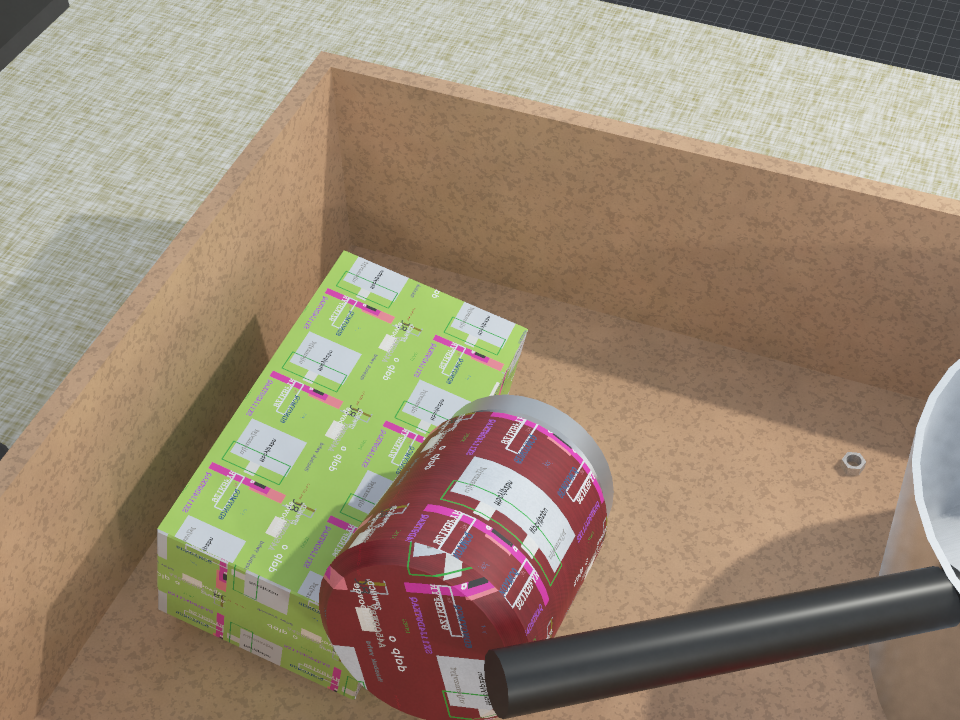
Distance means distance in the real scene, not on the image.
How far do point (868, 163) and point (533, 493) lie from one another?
406 mm

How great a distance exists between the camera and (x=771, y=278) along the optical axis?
71.1 centimetres

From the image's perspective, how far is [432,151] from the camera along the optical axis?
0.738 m

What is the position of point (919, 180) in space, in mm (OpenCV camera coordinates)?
(245, -100, 841)

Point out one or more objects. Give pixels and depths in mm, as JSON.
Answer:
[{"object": "nut", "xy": [853, 458], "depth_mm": 702}, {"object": "box", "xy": [321, 457], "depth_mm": 619}]

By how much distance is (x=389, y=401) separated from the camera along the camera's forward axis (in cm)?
64.2

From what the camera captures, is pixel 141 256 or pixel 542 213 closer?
pixel 542 213

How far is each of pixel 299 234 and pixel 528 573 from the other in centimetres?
28.5

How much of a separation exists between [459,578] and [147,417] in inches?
8.07

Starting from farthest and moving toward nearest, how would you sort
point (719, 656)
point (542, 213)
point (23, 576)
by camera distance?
point (542, 213) > point (23, 576) > point (719, 656)

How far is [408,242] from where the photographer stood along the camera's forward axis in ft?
2.597

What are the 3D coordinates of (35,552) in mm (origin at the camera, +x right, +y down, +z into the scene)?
(-173, 75, 587)

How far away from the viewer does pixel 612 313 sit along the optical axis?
2.526ft

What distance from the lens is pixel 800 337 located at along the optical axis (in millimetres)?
731

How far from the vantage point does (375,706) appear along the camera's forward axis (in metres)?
0.623

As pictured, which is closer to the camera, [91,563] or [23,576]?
[23,576]

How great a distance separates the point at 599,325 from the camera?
0.766 meters

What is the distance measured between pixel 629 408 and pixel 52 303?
1.008 ft
